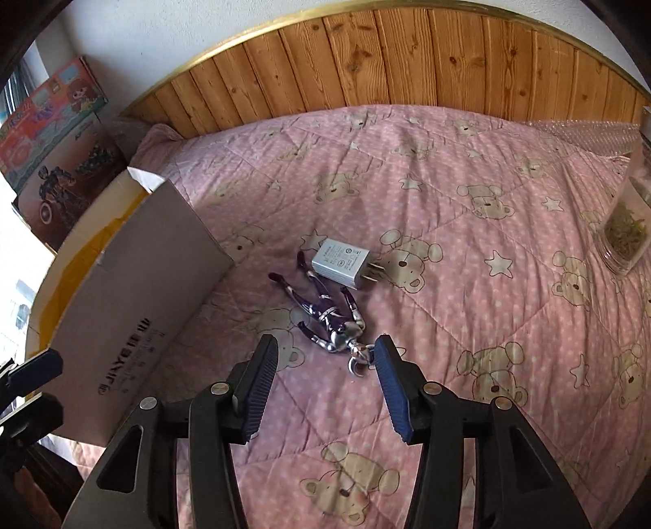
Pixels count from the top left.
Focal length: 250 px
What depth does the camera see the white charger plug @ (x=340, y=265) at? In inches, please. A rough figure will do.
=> ~8 in.
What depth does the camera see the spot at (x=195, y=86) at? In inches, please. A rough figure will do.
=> ~17 in.
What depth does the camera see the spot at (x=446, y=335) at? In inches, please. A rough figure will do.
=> ~6 in.
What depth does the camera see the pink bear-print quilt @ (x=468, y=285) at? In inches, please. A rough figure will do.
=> ~7 in.
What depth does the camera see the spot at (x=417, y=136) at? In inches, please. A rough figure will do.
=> ~12 in.
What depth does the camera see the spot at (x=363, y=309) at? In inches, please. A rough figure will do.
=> ~8 in.
